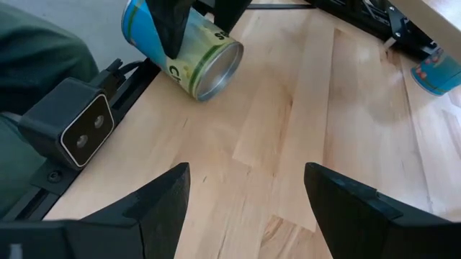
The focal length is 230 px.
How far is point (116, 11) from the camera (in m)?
1.45
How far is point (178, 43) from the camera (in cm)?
18.3
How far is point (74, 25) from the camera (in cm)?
129.6
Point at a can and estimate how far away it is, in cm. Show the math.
Pixel: (436, 74)
Edges: (427, 58), (450, 89)
Apparent size = √((450 - 427)² + (89 - 58)²) = 39 px
Physical size ≈ 6.3 cm
Distance = focal length × physical size / apparent size = 230 × 6.3 / 39 = 37.2 cm
